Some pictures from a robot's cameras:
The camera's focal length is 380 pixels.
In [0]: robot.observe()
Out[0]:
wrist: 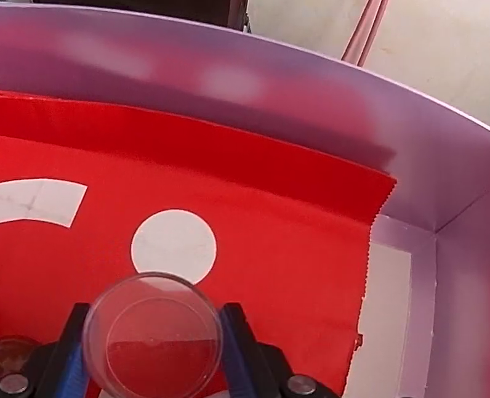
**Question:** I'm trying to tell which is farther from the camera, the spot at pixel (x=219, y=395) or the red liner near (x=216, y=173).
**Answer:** The red liner near (x=216, y=173).

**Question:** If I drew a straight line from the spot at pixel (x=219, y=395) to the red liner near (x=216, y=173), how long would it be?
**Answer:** Around 3.3 in.

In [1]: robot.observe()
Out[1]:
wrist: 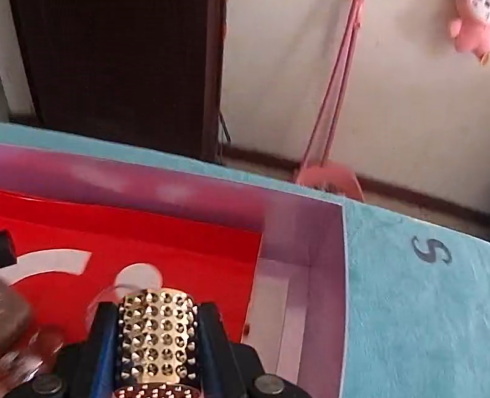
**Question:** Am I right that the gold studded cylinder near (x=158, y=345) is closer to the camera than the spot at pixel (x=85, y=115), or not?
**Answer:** Yep.

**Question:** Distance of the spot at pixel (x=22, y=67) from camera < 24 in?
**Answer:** Nope.

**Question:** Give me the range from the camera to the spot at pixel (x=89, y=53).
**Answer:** Around 39.3 in.

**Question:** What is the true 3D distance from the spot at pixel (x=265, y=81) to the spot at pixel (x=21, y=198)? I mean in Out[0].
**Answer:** Around 4.3 in.

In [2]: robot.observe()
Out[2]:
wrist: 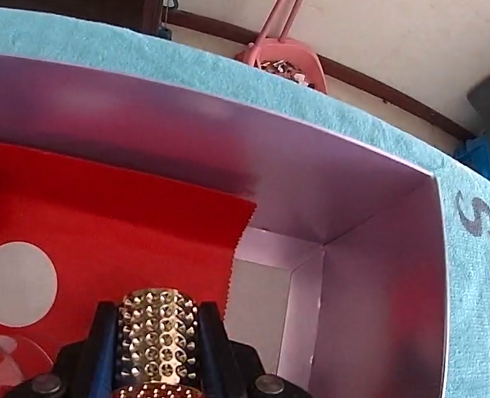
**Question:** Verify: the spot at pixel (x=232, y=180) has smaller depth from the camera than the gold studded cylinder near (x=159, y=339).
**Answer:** Nope.

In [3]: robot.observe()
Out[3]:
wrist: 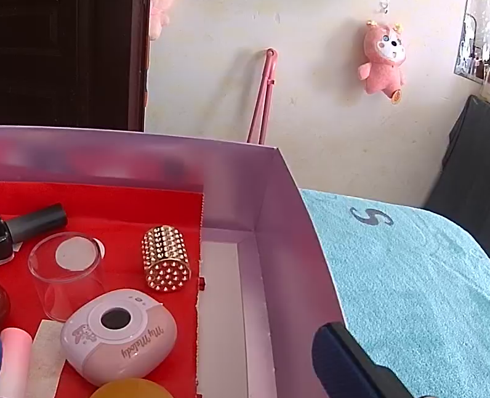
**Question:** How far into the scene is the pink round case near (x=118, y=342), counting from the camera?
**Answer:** Around 5.6 in.

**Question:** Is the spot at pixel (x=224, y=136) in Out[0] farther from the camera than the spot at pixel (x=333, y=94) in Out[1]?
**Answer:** Nope.

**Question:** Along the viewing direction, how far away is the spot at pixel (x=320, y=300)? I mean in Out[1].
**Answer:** Around 9.0 in.

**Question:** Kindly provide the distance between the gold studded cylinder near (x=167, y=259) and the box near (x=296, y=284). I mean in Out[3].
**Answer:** Around 2.7 in.

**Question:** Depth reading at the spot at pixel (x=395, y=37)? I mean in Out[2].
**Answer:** Around 42.2 in.

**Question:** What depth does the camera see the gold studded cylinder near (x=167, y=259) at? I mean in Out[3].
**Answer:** Around 7.7 in.

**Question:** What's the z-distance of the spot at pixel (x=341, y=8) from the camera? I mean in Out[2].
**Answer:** Around 40.1 in.

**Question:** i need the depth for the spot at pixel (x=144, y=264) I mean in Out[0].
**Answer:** Around 5.3 in.

